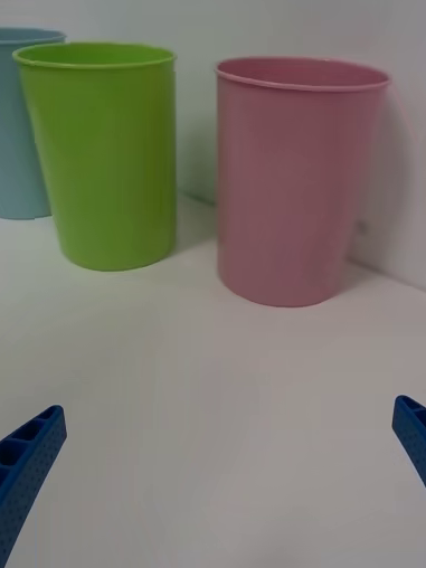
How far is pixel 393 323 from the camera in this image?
1.467 ft

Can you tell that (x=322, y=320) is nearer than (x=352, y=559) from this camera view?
No

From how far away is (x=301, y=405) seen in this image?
14.06 inches

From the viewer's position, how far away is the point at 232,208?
0.439 metres

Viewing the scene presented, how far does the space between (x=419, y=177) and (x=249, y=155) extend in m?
0.190

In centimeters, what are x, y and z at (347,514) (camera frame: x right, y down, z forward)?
(8.8, 15.1, 28.1)

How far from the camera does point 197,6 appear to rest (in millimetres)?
537

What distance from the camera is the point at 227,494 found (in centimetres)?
29.3

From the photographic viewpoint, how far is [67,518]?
0.279 m

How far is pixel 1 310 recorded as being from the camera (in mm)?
455

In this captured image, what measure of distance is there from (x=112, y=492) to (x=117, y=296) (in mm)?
226

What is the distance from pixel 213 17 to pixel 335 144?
0.915ft

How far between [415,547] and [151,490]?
0.172 metres

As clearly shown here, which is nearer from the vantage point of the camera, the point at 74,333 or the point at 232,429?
the point at 232,429

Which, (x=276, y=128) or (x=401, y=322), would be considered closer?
(x=276, y=128)

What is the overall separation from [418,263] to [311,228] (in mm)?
160

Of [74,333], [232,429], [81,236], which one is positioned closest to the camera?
[232,429]

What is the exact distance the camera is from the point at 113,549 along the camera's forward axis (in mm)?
263

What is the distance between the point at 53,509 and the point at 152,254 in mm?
308

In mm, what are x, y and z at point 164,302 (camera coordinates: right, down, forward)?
(-51, 20, 471)

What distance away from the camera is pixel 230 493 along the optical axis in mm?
294

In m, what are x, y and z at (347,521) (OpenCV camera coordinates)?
(0.087, 0.154, 0.277)

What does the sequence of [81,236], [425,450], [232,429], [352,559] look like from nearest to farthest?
[425,450], [352,559], [232,429], [81,236]
